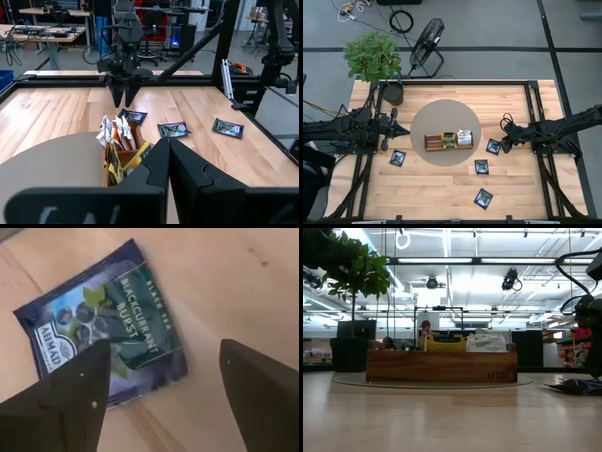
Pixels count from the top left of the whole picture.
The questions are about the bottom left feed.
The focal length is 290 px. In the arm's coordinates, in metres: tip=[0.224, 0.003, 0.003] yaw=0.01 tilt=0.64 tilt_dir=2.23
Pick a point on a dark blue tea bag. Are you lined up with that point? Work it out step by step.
Dark blue tea bag: at (103, 326)
Spot straight below the gripper: (182, 350)
Offset right in the image ~ -0.037 m
Offset up in the image ~ 0.010 m
Image right, in the arm's axes = (cos(yaw), sin(yaw)) = (cos(0.01), sin(0.01)) = (1.000, 0.010)
Image up, in the arm's axes = (-sin(yaw), cos(yaw)) = (-0.010, 1.000)
Move = offset right * image right + offset up * image up = -0.037 * (1.000, 0.010) + 0.010 * (-0.010, 1.000) = (-0.037, 0.010) m
Target = tip + move = (0.224, 0.003) + (-0.037, 0.010) = (0.187, 0.013) m
Distance to move = sqrt((-0.037)**2 + 0.010**2) = 0.038 m
Lined up (within 0.02 m)? 0.038 >= 0.02, so no
